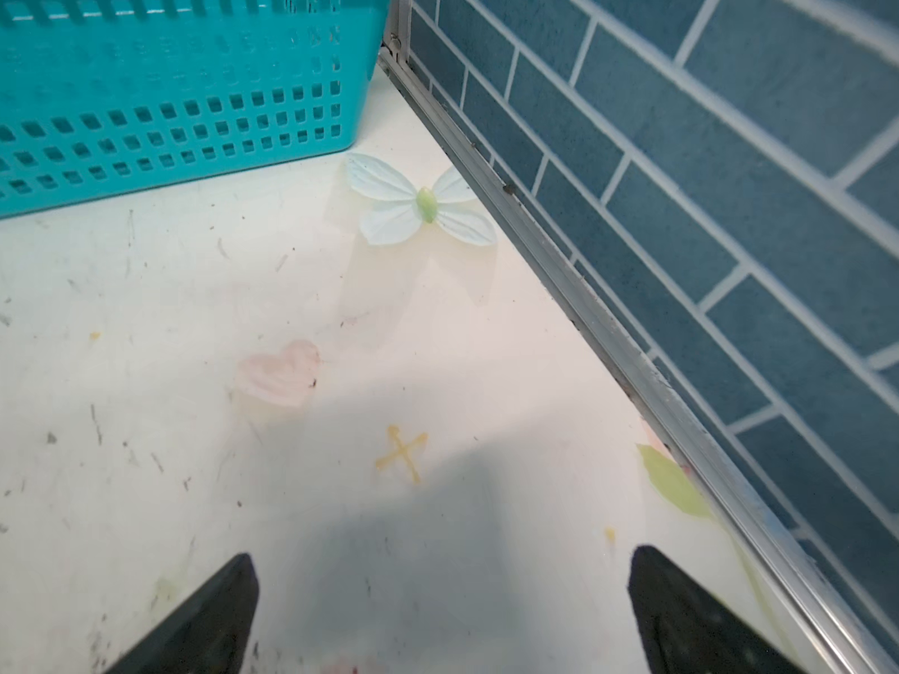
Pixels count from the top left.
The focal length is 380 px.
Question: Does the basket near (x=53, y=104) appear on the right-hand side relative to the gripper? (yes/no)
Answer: no

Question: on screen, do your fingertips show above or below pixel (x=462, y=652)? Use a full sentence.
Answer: In the frame, the fingertips are above pixel (x=462, y=652).

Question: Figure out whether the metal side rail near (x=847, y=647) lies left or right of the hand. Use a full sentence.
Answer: To reach the metal side rail near (x=847, y=647), the hand has to go right.

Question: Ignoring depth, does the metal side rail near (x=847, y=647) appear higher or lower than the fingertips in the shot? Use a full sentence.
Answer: In the shot, the metal side rail near (x=847, y=647) appears lower than the fingertips.

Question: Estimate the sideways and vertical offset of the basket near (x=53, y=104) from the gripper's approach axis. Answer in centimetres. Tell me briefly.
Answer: Go 16.5 centimeters to the left and 10.2 centimeters up.

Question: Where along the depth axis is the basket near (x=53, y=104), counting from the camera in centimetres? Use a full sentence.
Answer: The basket near (x=53, y=104) appears at a camera distance of 16.6 centimeters.

